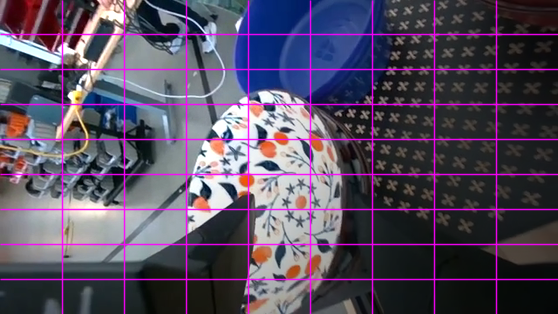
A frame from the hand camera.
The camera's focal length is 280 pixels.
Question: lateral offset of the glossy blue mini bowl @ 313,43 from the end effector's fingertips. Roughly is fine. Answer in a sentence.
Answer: The sideways correction needed to align the end effector with the glossy blue mini bowl @ 313,43 is 17mm right.

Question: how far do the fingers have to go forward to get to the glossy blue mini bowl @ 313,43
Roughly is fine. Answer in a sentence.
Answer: Moving straight along its axis, the tool tip reaches the level of the glossy blue mini bowl @ 313,43 after 161mm.

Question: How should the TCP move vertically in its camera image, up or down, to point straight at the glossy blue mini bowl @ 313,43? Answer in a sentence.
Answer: As shown by the wrist cam, the gripper reaches the glossy blue mini bowl @ 313,43 in aim by moving up.

